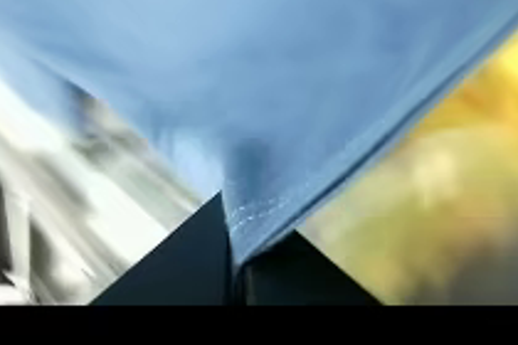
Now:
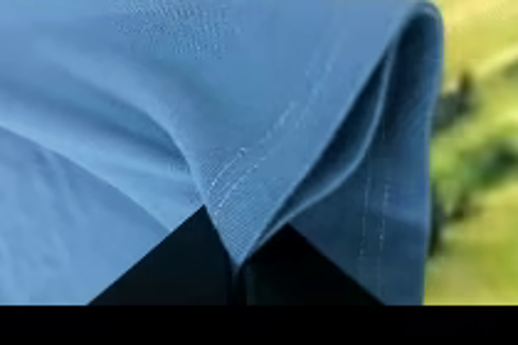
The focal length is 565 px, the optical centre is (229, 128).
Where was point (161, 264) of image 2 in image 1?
on the gripper
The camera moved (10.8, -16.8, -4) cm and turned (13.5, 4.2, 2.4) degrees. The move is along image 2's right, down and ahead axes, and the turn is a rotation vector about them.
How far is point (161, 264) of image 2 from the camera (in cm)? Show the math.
Same point in image 1: it moves with the camera, so can't triangulate
Depth: about 13.7 cm
